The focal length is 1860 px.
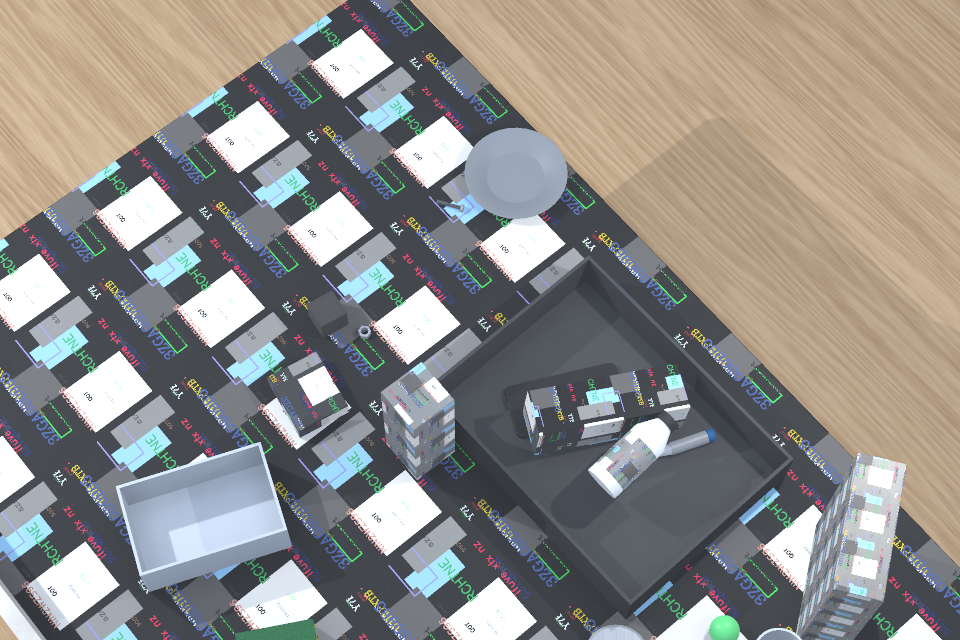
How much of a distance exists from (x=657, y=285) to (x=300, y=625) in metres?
0.70

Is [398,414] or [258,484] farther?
[258,484]

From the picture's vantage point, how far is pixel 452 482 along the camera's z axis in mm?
2537

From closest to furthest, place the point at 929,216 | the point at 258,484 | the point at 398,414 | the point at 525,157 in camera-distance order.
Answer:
1. the point at 398,414
2. the point at 258,484
3. the point at 525,157
4. the point at 929,216

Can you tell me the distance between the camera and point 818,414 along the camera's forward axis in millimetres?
3257

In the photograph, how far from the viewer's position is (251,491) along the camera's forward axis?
2527mm

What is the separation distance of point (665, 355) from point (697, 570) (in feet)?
1.00

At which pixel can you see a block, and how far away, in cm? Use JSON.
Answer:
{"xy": [327, 314], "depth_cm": 259.1}

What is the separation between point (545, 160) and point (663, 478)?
0.51m

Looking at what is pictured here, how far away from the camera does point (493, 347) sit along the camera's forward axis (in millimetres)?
2576

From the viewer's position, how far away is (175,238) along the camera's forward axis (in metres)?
2.68

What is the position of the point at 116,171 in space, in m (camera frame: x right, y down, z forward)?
(-0.532, -0.217, 2.725)

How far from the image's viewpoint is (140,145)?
2.74 metres

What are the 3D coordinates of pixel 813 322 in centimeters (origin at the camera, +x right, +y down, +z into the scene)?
(59.6, 0.4, 332.8)

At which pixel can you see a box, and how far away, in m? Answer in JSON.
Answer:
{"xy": [308, 394], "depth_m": 2.557}

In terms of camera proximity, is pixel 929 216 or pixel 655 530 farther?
pixel 929 216

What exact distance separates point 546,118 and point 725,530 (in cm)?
119.8

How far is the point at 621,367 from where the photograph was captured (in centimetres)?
260.4

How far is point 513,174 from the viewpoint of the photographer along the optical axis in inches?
107.22
